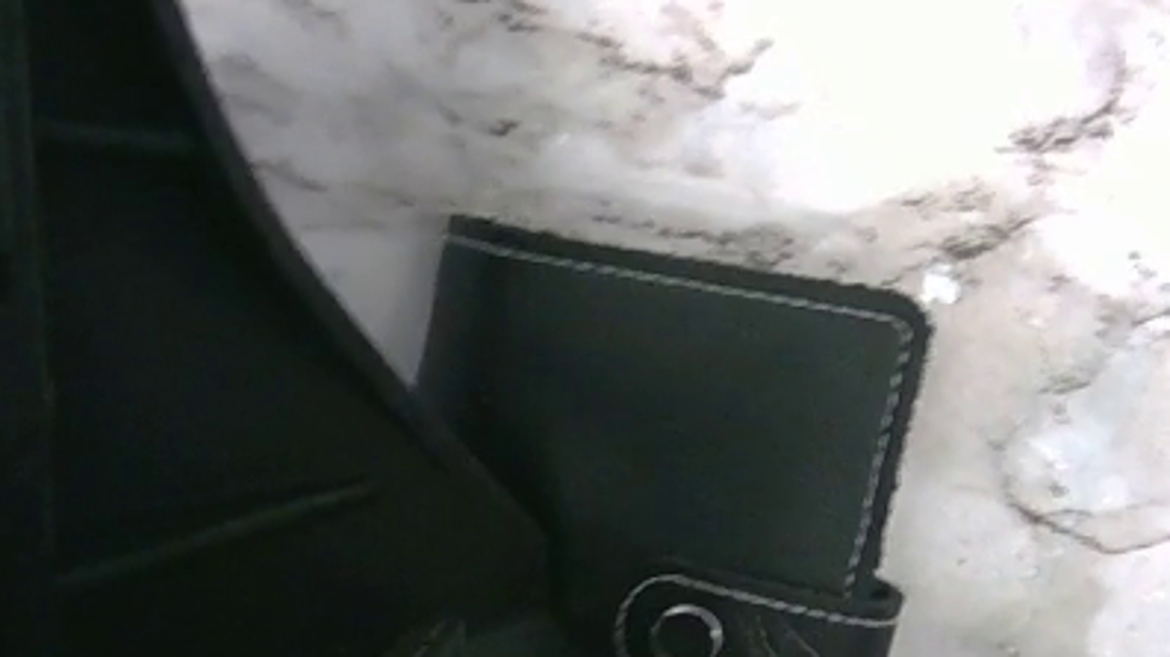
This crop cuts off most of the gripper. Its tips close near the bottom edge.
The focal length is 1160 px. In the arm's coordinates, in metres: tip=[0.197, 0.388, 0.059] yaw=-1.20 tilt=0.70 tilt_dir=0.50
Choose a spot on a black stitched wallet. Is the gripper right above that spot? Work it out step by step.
Black stitched wallet: pixel (694, 419)
Going straight down, the gripper lands at: (616, 603)
Offset right in the image ≈ 0.011 m
Offset up in the image ≈ 0.027 m
Image right, in the arm's axes = (cos(yaw), sin(yaw)) = (cos(-1.20), sin(-1.20)) = (0.362, -0.932)
Image up, in the arm's axes = (-sin(yaw), cos(yaw)) = (0.932, 0.362)
Move = offset right · image right + offset up · image up = 0.011 · (0.362, -0.932) + 0.027 · (0.932, 0.362) = (0.029, 0.000) m
Target = tip + move = (0.197, 0.388) + (0.029, 0.000) = (0.226, 0.388) m
Length of the move = √(0.029² + 0.000²) = 0.029 m
Lined up (within 0.02 m)? 0.029 ≥ 0.02, so no
